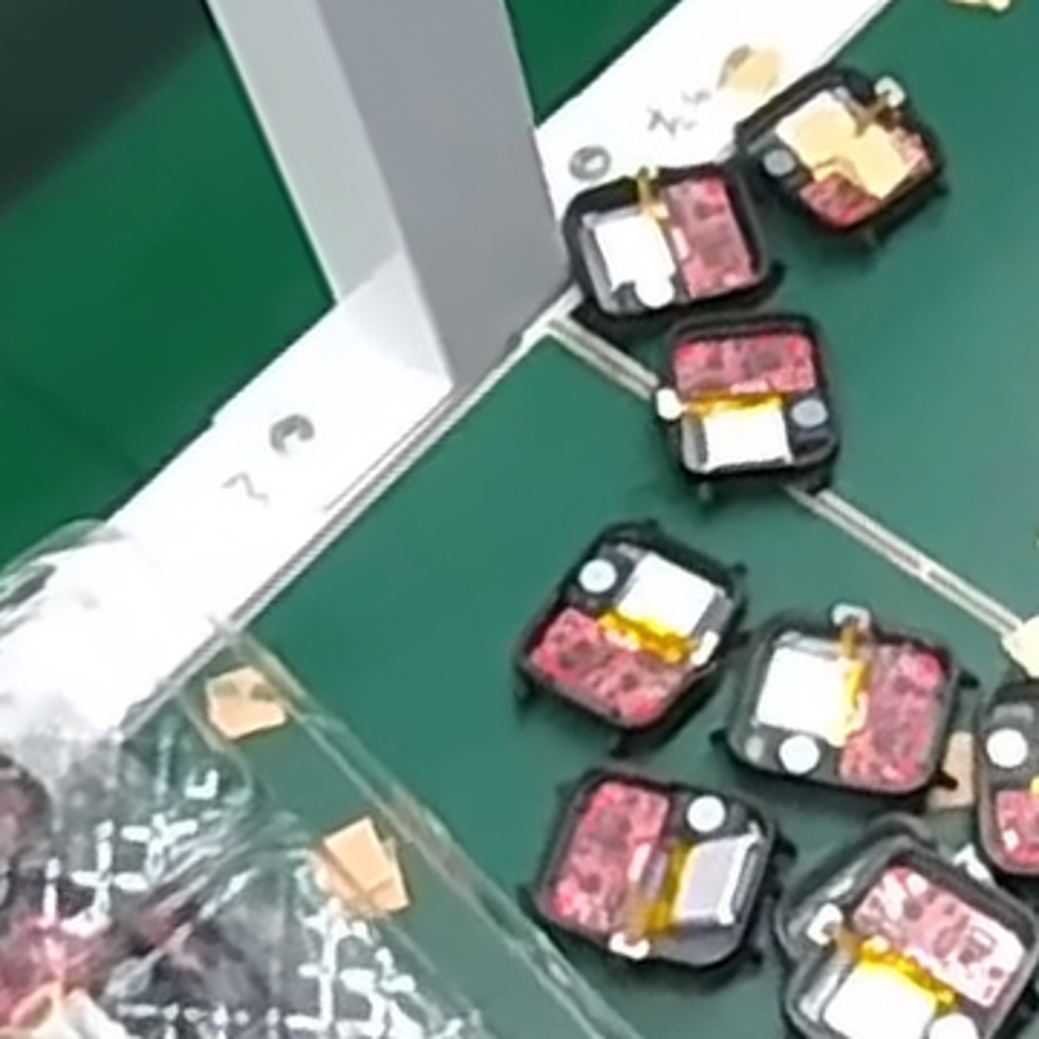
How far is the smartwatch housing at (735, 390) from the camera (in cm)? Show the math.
Edges: (653, 398), (834, 399)
Actual size ≈ 4.0 cm
Size in pixels = √((834 - 653)² + (399 - 398)²) = 181 px
Focal length ≈ 2000 px
Distance from the camera = focal length × actual size / size in pixels = 2000 × 4.0 / 181 = 44.2 cm
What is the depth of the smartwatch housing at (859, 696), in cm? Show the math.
Edges: (738, 674), (952, 737)
Actual size ≈ 4.5 cm
Size in pixels = √((952 - 738)² + (737 - 674)²) = 223 px
Distance from the camera = focal length × actual size / size in pixels = 2000 × 4.5 / 223 = 40.4 cm
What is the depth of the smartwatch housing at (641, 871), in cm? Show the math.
Edges: (549, 837), (767, 910)
Actual size ≈ 4.4 cm
Size in pixels = √((767 - 549)² + (910 - 837)²) = 230 px
Distance from the camera = focal length × actual size / size in pixels = 2000 × 4.4 / 230 = 38.3 cm
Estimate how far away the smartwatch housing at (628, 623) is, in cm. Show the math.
Edges: (688, 544), (584, 723)
Actual size ≈ 4.3 cm
Size in pixels = √((688 - 584)² + (723 - 544)²) = 207 px
Distance from the camera = focal length × actual size / size in pixels = 2000 × 4.3 / 207 = 41.5 cm
